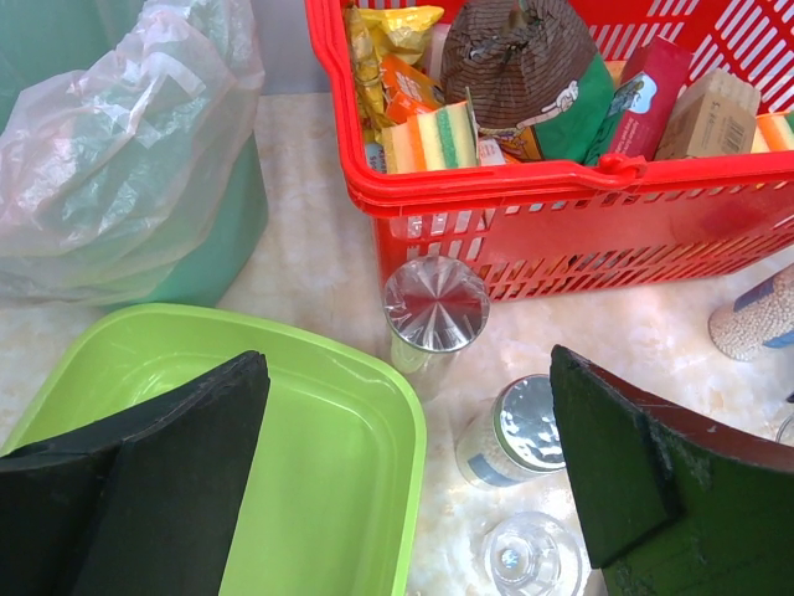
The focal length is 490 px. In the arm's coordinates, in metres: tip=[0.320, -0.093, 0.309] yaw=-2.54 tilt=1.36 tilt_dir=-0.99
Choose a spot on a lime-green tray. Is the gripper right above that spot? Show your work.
Lime-green tray: at (326, 522)
Spot straight below the gripper: (379, 483)
Error right in the picture ≈ -0.041 m
Error up in the picture ≈ -0.029 m
Picture right, in the arm's axes = (cos(yaw), sin(yaw)) = (cos(-2.54), sin(-2.54)) = (-0.824, -0.566)
Picture up, in the arm's axes = (-sin(yaw), cos(yaw)) = (0.566, -0.824)
Move = error right · picture right + error up · picture up = -0.041 · (-0.824, -0.566) + (-0.029) · (0.566, -0.824) = (0.017, 0.047) m
Target = tip + move = (0.320, -0.093) + (0.017, 0.047) = (0.337, -0.046) m
Distance to move = √(0.017² + 0.047²) = 0.050 m
Lined up (within 0.02 m)? 0.050 ≥ 0.02, so no
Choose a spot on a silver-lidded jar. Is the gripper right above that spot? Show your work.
Silver-lidded jar: at (437, 304)
Spot straight below the gripper: (379, 483)
Error right in the picture ≈ 0.030 m
Error up in the picture ≈ 0.090 m
Picture right, in the arm's axes = (cos(yaw), sin(yaw)) = (cos(-2.54), sin(-2.54)) = (-0.824, -0.566)
Picture up, in the arm's axes = (-sin(yaw), cos(yaw)) = (0.566, -0.824)
Move = error right · picture right + error up · picture up = 0.030 · (-0.824, -0.566) + 0.090 · (0.566, -0.824) = (0.026, -0.091) m
Target = tip + move = (0.320, -0.093) + (0.026, -0.091) = (0.346, -0.184) m
Distance to move = √(0.026² + (-0.091)²) = 0.095 m
Lined up (within 0.02 m)? 0.095 ≥ 0.02, so no
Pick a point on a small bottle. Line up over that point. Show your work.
Small bottle: at (751, 325)
Spot straight below the gripper: (379, 483)
Error right in the picture ≈ 0.336 m
Error up in the picture ≈ 0.134 m
Picture right, in the arm's axes = (cos(yaw), sin(yaw)) = (cos(-2.54), sin(-2.54)) = (-0.824, -0.566)
Picture up, in the arm's axes = (-sin(yaw), cos(yaw)) = (0.566, -0.824)
Move = error right · picture right + error up · picture up = 0.336 · (-0.824, -0.566) + 0.134 · (0.566, -0.824) = (-0.201, -0.301) m
Target = tip + move = (0.320, -0.093) + (-0.201, -0.301) = (0.119, -0.394) m
Distance to move = √((-0.201)² + (-0.301)²) = 0.362 m
Lined up to begin with (within 0.02 m)? 0.362 ≥ 0.02, so no
